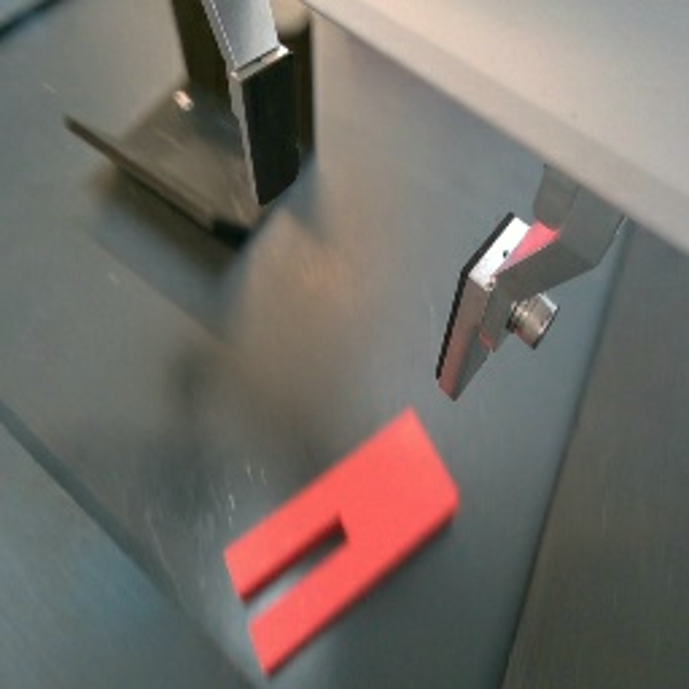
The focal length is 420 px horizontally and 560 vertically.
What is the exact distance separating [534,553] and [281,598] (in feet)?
0.39

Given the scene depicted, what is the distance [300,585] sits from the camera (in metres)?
0.18

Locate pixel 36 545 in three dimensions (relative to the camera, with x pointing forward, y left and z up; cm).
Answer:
(17.0, 12.3, -6.2)

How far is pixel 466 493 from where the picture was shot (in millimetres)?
207

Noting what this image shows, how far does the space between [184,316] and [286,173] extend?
0.12 metres

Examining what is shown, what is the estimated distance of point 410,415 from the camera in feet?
0.68

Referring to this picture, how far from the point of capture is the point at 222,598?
187 mm

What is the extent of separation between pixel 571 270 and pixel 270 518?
0.14m

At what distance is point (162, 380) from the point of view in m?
0.23

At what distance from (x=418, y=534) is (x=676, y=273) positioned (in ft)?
0.60

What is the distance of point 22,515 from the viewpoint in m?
0.18

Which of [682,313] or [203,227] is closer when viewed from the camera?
[682,313]

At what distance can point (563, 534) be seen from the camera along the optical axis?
7.32 inches

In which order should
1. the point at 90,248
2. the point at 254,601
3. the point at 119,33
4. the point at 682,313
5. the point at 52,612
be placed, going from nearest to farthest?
the point at 52,612
the point at 254,601
the point at 682,313
the point at 90,248
the point at 119,33

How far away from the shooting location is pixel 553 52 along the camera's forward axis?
6.1 cm

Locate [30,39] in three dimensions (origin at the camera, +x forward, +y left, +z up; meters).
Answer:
(0.360, 0.264, 0.198)

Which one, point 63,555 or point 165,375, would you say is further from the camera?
point 165,375

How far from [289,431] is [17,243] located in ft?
0.67

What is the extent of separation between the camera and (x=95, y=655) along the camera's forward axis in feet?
0.49

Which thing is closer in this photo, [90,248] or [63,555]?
[63,555]

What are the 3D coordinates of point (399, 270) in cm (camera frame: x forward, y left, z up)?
(26.3, -3.9, 3.5)

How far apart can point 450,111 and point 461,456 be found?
0.21 m

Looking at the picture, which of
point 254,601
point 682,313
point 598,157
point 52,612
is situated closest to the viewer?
point 598,157
